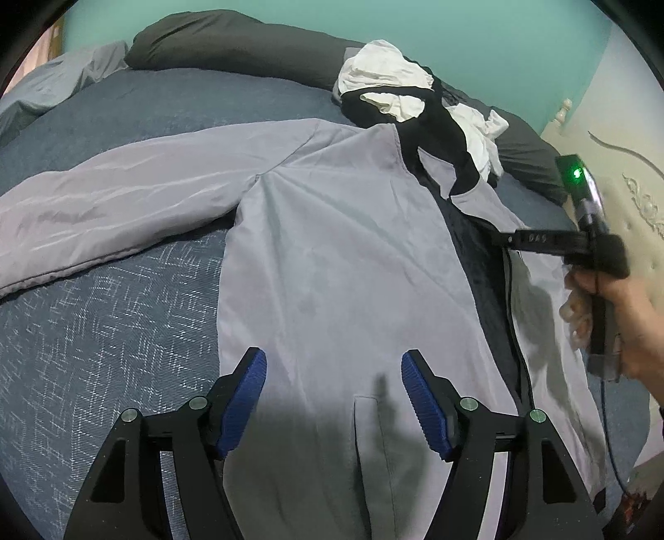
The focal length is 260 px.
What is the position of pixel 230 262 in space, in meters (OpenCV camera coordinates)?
(-0.065, -0.013, 0.155)

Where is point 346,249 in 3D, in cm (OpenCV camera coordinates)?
(1.1, -2.5, 18.5)

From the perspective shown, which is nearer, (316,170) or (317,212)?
(317,212)

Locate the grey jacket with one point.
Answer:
(340, 258)

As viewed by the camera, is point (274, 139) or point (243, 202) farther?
point (274, 139)

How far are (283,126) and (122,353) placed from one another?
29.0 cm

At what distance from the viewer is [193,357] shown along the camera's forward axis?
0.125m

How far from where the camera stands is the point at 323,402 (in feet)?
0.423

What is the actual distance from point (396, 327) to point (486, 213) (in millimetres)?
329

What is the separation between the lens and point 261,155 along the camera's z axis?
22.6cm

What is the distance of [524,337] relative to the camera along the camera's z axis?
0.216 meters

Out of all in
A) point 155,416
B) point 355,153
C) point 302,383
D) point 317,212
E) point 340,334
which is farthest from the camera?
point 355,153

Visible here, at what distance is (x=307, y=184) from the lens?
0.206 metres

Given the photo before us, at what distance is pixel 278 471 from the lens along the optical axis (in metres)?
0.099

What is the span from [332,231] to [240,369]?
0.408 ft

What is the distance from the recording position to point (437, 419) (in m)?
0.071

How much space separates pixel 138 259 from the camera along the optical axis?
0.452 feet

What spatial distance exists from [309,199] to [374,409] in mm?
156
